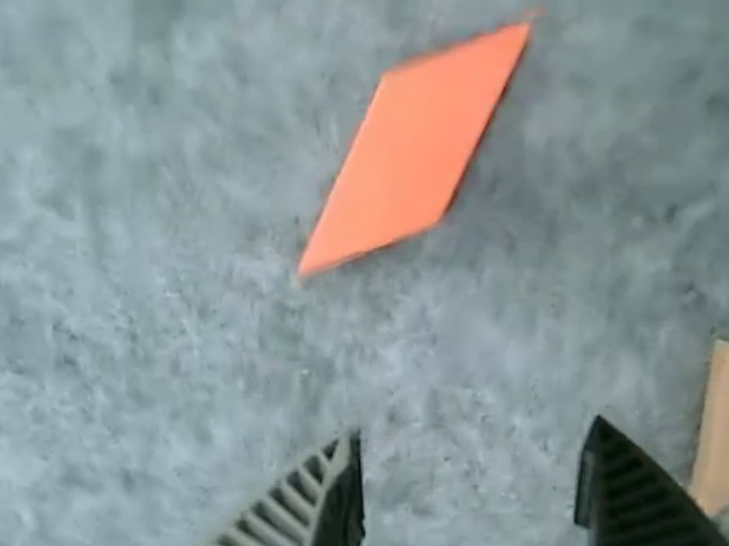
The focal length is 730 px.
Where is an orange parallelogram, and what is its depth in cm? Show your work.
Position in the image: (413, 145)
Opposite edges: (363, 122), (465, 172)
Apparent size = √((465 - 363)² + (172 - 122)²) = 114 px
Real size ≈ 2.5 cm
Distance from the camera = focal length × real size / apparent size = 730 × 2.5 / 114 = 16.0 cm
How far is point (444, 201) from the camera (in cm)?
16.5
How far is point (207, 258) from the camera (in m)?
0.174
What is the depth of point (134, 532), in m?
0.192
